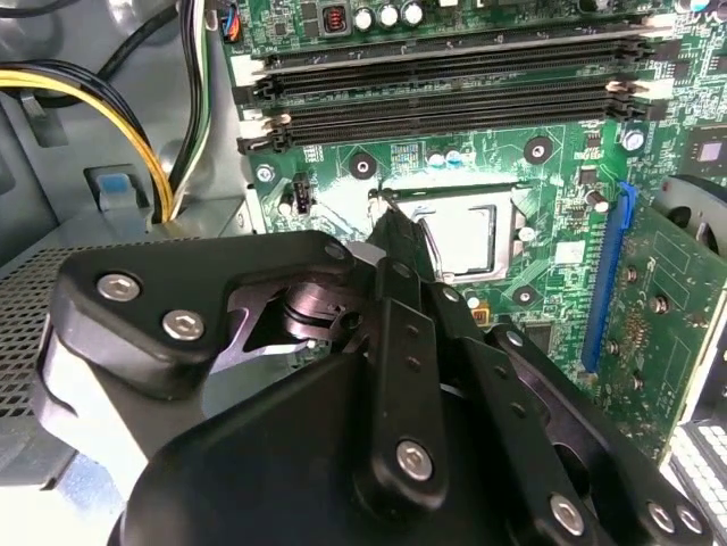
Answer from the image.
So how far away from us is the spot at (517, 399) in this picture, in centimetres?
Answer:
Roughly 8.9 centimetres from the viewpoint.
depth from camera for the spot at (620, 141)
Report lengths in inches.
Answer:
It's 7.4 inches away.
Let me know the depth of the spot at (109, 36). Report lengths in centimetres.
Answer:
It's about 18.3 centimetres away.
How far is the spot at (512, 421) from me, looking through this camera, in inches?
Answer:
Depth: 3.2 inches.
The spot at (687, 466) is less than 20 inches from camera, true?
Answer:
yes
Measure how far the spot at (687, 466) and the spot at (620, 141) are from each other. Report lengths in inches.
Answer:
Around 7.0 inches, point to point.
